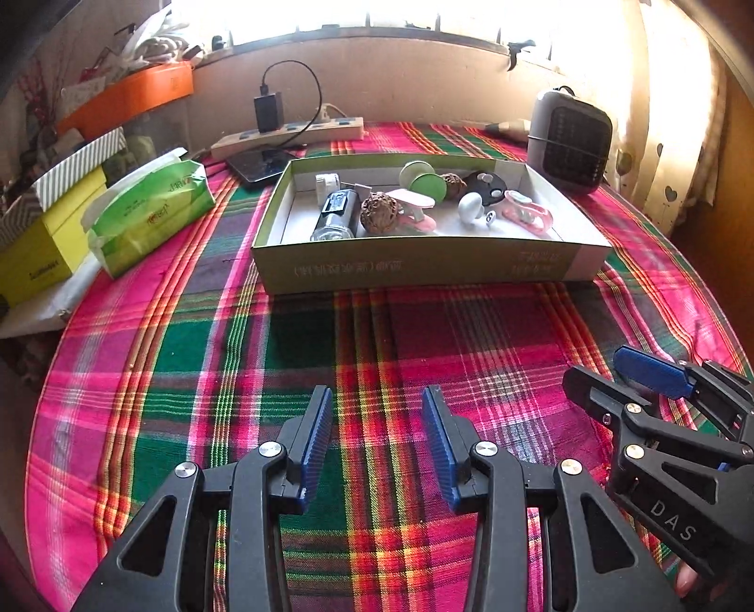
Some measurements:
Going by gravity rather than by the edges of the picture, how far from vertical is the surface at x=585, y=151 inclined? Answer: 8 degrees
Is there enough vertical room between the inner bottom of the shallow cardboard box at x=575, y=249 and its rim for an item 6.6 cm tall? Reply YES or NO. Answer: NO
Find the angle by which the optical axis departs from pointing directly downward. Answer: 42 degrees
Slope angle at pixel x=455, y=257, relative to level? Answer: 90 degrees
